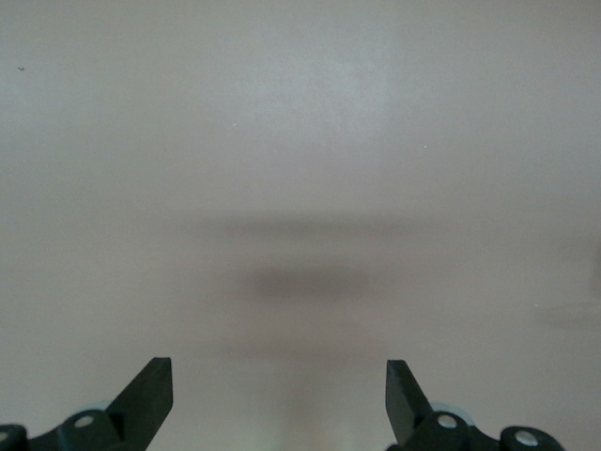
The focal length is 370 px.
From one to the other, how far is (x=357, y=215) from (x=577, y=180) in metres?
0.322

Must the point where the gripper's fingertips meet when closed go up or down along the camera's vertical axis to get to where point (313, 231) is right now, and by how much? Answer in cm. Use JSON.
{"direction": "up", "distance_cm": 5.9}

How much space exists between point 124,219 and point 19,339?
0.964 feet

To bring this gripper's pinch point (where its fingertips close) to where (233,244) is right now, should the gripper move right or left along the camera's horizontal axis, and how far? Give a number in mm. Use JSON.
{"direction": "left", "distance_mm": 98}

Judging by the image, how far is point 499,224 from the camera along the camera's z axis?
541 millimetres

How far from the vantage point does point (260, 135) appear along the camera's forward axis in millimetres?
522

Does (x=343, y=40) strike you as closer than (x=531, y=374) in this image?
Yes

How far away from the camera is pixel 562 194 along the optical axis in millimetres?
527

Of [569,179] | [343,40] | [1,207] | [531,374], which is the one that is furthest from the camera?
[531,374]

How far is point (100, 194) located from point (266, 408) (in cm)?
44.3

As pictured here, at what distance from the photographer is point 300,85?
504mm

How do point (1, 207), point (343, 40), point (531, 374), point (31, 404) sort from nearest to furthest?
point (343, 40) < point (1, 207) < point (531, 374) < point (31, 404)

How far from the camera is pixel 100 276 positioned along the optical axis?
22.88 inches

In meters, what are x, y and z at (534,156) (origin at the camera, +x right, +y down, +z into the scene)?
(0.331, -0.105, 0.516)

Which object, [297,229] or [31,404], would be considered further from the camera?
[31,404]

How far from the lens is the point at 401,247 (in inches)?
21.82

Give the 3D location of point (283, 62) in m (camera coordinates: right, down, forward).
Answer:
(-0.028, -0.229, 0.497)

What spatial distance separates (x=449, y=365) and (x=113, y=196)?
60.0cm

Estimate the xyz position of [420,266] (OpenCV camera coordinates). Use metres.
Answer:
(0.180, 0.057, 0.560)

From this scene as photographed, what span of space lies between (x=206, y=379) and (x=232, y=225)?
0.274 metres

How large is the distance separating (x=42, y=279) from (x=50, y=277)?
1.4 cm

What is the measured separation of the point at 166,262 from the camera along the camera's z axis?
572 millimetres

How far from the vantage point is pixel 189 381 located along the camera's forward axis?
0.620 m

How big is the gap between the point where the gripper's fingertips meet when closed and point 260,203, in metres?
0.398

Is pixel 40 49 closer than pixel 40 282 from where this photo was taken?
Yes

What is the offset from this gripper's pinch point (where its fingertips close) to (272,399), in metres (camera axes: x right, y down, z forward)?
(-0.042, 0.230, 0.458)

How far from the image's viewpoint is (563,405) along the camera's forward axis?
609 mm
